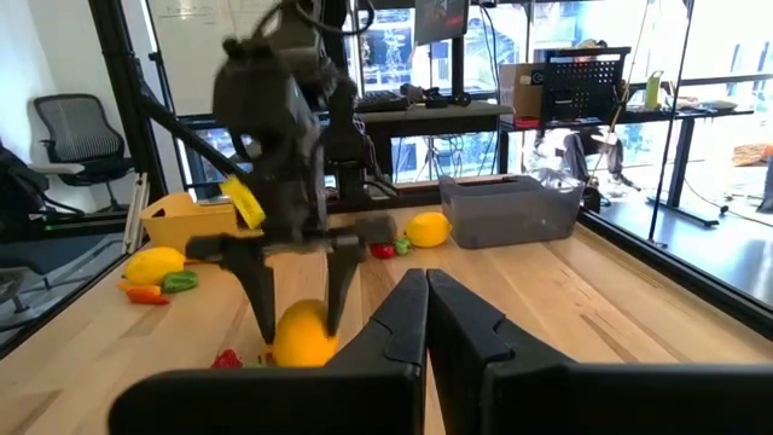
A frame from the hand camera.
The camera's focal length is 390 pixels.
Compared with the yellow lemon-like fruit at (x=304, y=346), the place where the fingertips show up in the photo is higher.
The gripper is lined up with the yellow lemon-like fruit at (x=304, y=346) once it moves 8.4 cm left and 15.2 cm down.
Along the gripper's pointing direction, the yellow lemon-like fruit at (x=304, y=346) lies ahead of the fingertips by 16.5 cm.
